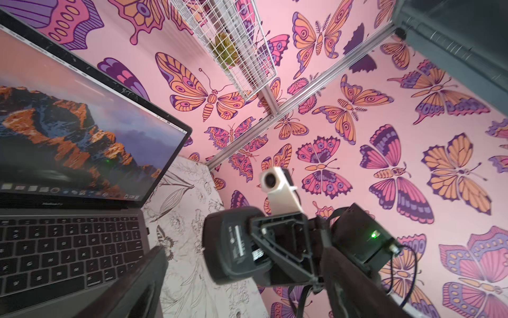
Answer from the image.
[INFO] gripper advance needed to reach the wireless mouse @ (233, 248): 0.036 m
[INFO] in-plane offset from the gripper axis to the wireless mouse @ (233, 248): left: 0.010 m, down: 0.040 m
